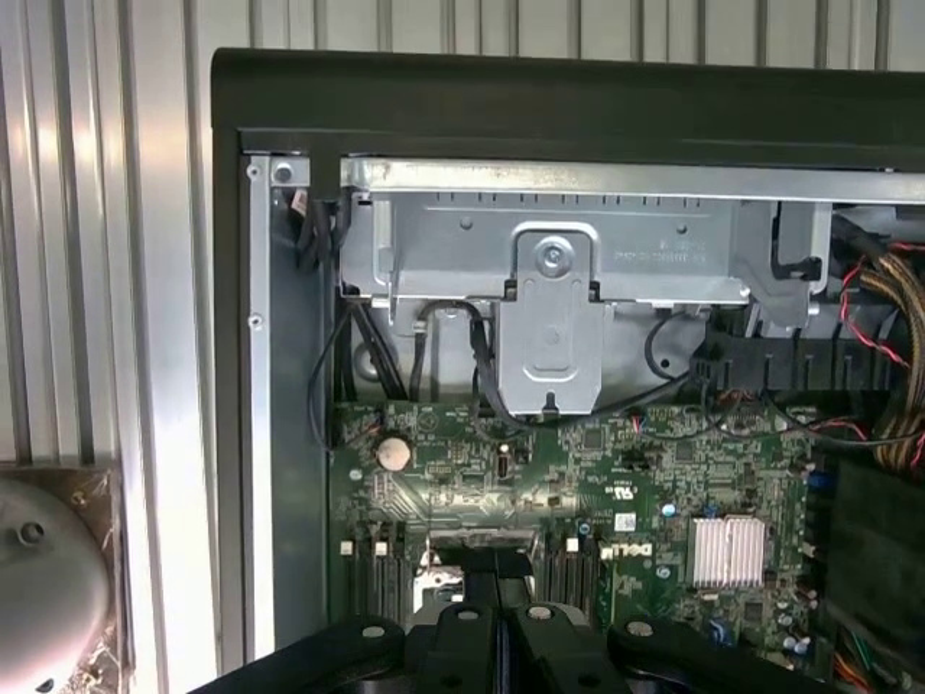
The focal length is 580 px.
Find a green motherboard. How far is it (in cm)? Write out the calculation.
Position in the image: (601, 499)
Edges: (329, 526), (802, 532)
Apparent size = √((802 − 329)² + (532 − 526)²) = 473 px
Actual size ≈ 30.3 cm
Distance = focal length × actual size ÷ apparent size = 580 × 30.3 ÷ 473 = 37.2 cm
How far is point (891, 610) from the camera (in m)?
0.297
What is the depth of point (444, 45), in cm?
34.9
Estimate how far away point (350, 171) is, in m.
0.193
